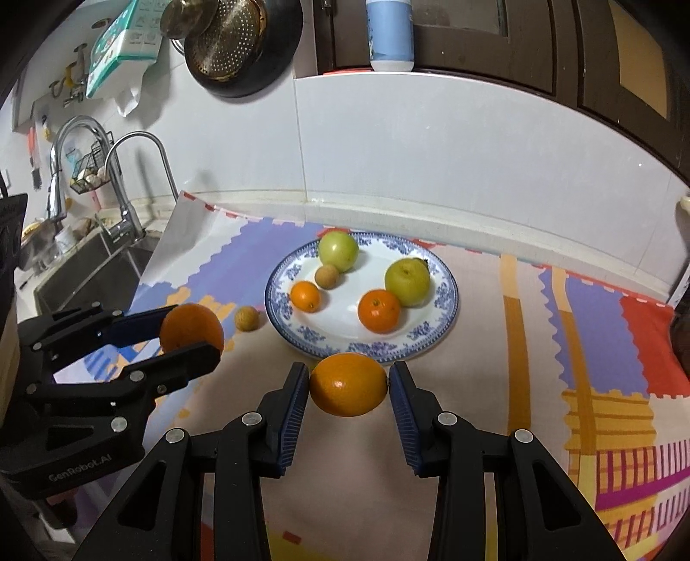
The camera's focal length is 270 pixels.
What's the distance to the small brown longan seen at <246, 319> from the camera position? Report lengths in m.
Close to 0.26 meters.
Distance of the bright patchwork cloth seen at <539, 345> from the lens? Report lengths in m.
0.23 meters, roughly.
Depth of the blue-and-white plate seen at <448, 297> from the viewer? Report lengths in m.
I'd say 0.28 meters.
